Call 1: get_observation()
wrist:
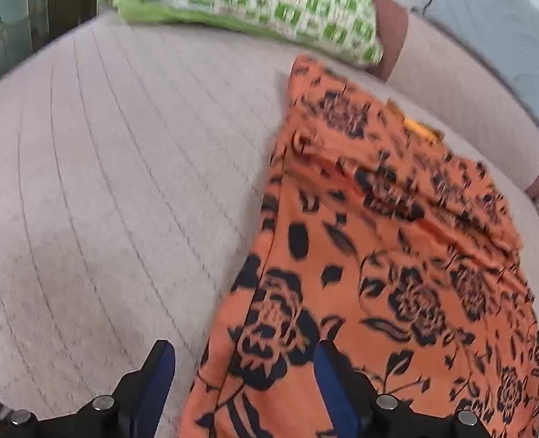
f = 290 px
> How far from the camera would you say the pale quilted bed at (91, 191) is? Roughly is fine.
Around 192 millimetres
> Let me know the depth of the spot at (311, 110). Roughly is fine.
Around 319 millimetres
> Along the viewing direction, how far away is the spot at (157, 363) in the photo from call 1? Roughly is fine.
Around 87 millimetres
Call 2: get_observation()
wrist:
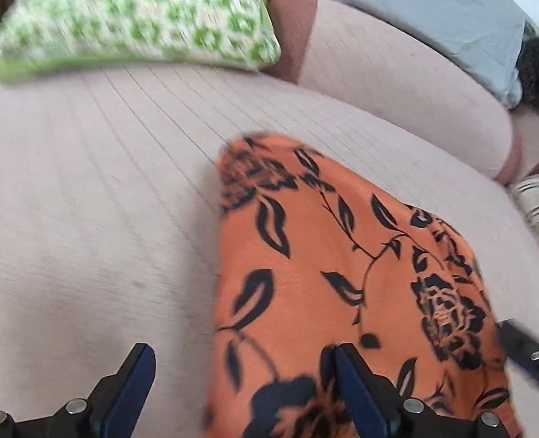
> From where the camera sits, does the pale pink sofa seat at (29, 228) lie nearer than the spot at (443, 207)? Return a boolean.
True
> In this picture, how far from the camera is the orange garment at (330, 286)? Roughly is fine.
Around 138 millimetres
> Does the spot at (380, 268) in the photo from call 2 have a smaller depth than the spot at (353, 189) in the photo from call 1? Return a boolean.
True
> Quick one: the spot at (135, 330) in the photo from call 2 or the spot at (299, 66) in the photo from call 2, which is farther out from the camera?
The spot at (299, 66) in the photo from call 2
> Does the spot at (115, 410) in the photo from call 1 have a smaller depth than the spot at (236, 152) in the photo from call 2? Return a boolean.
True
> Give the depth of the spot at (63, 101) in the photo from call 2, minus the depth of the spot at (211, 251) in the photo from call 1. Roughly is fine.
110 millimetres
